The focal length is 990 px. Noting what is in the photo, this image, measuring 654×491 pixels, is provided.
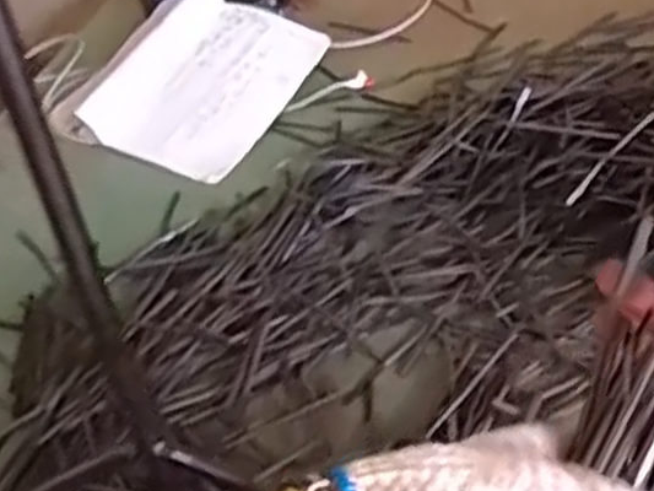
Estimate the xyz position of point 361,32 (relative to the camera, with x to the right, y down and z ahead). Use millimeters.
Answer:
(36, -221, 1011)

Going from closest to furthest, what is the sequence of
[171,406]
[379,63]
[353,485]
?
1. [353,485]
2. [171,406]
3. [379,63]

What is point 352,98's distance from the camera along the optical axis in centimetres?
93.6

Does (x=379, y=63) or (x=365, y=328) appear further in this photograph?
(x=379, y=63)

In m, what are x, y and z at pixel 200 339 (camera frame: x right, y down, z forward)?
(-0.090, 0.067, 0.735)

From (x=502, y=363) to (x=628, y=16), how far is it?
47.7 centimetres

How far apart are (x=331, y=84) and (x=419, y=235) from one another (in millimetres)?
241

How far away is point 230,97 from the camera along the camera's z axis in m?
0.946

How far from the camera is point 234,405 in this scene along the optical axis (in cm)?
69.1

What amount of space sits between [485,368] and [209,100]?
42.6 cm

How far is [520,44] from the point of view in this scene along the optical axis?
96.2 centimetres

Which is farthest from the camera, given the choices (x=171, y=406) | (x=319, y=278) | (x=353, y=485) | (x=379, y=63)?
(x=379, y=63)

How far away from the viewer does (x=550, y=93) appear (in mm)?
794

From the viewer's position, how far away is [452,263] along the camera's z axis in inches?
29.33

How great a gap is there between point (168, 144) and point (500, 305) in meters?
0.381

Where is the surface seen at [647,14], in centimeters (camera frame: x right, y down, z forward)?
(32.4, -23.4, 95.6)

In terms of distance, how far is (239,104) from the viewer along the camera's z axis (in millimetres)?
943

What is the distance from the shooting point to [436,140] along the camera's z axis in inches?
32.40

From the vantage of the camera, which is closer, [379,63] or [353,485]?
[353,485]

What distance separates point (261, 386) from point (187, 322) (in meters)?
0.088

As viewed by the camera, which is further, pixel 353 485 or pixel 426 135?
pixel 426 135

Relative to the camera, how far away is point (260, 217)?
823 mm

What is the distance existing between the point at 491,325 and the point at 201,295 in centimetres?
22.3
